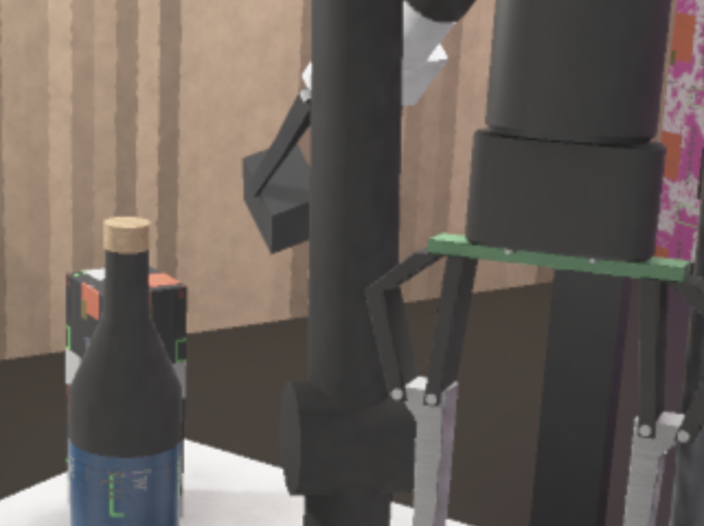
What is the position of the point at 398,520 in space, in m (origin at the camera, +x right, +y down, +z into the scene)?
(0.039, 0.218, 1.332)

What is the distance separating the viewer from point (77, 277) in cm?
126.9

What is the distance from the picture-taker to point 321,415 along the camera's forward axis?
1.107 meters

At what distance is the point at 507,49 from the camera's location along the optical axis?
2.029 ft

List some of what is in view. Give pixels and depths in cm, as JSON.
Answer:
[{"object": "bottle", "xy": [126, 467], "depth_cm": 104.4}]

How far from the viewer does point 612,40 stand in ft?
1.977

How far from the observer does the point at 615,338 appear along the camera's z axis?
2630 millimetres

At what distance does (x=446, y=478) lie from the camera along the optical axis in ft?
2.230

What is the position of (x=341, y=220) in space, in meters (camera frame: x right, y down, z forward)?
(-0.008, -0.030, 1.105)

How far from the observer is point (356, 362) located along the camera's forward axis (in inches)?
43.78

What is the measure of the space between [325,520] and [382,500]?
0.044 meters

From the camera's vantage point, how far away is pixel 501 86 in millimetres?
623
